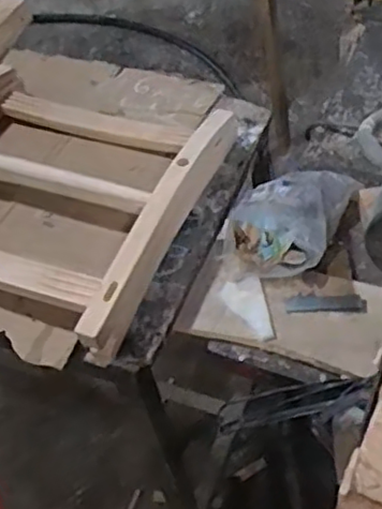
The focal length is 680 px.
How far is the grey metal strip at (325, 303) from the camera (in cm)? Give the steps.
Edge pixels: (285, 303), (367, 303)
Actual span: about 11.9 cm
Span in pixels = 367 - 285 = 82 px
Depth = focal length * actual span / span in pixels = 680 * 11.9 / 82 = 98.7 cm
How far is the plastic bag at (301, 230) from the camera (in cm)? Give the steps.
Edge pixels: (225, 247), (361, 184)
Actual span: about 23.1 cm
Span in pixels = sqrt((361 - 225)^2 + (247 - 184)^2) = 150 px
Depth = focal length * actual span / span in pixels = 680 * 23.1 / 150 = 104.7 cm
